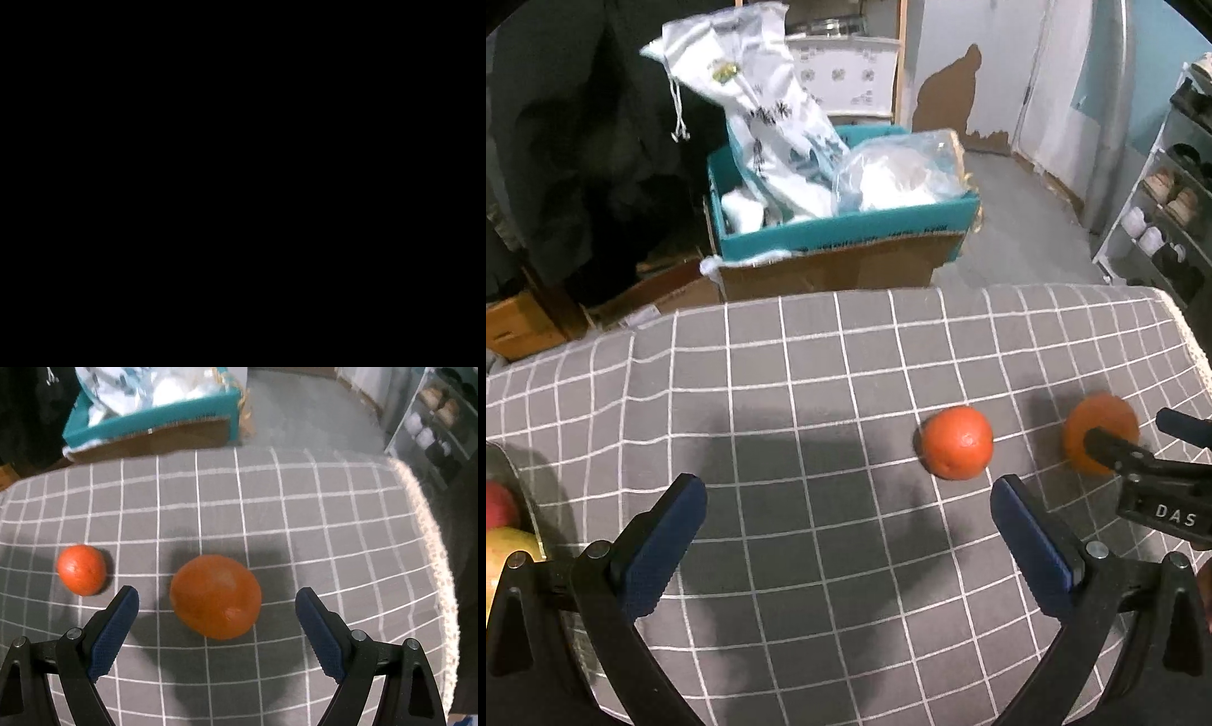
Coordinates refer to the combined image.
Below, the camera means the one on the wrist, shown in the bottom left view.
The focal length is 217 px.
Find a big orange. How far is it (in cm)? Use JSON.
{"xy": [215, 600], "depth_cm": 12.3}
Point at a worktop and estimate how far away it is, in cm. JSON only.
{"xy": [297, 522], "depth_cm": 19.8}
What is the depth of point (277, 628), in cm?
16.3
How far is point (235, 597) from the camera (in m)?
0.12
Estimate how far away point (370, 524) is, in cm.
18.8
